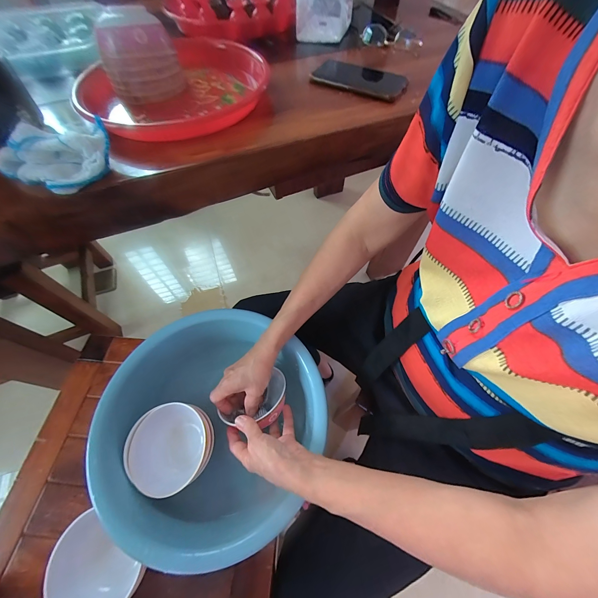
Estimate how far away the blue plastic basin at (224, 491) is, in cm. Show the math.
Edges: (206, 311), (206, 573)
Actual size ≈ 39.8 cm
Size in the image = 573 - 311 = 262 px
Focal length ≈ 260 px
Depth = focal length × actual size / size in the image = 260 × 39.8 / 262 = 39.5 cm
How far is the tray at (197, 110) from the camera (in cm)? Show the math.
Edges: (85, 119), (267, 63)
Actual size ≈ 29.3 cm
Size in the image = √((267 - 85)² + (119 - 63)²) = 190 px
Depth = focal length × actual size / size in the image = 260 × 29.3 / 190 = 40.1 cm
